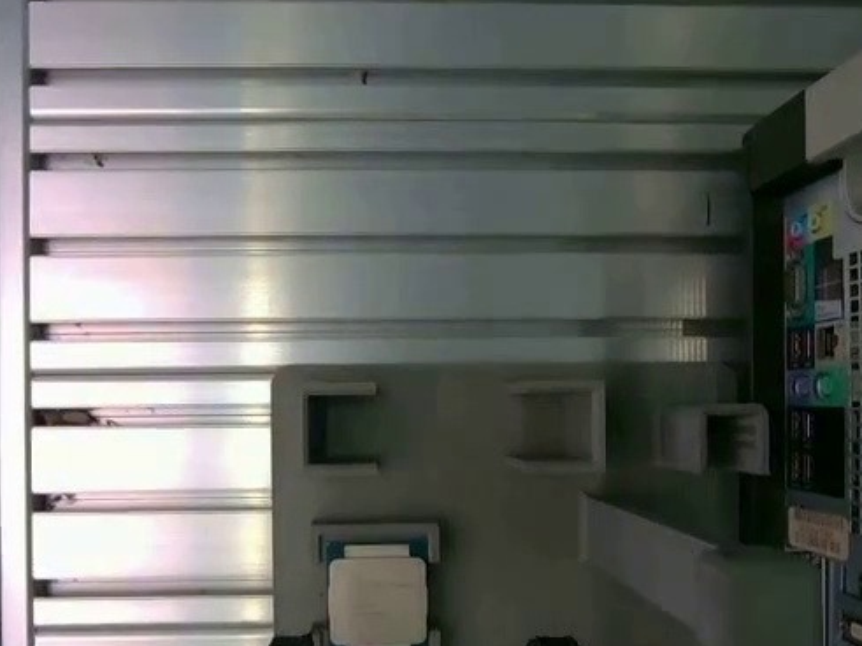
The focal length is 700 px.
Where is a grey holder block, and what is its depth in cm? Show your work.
Pixel: (722, 437)
Endpoints: (655, 438), (768, 438)
Span in the image = 768 - 655 = 113 px
Real span ≈ 4.6 cm
Distance = focal length × real span / span in the image = 700 × 4.6 / 113 = 28.5 cm
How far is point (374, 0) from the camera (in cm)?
32.2
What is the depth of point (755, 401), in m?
0.311
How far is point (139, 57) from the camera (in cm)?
31.9
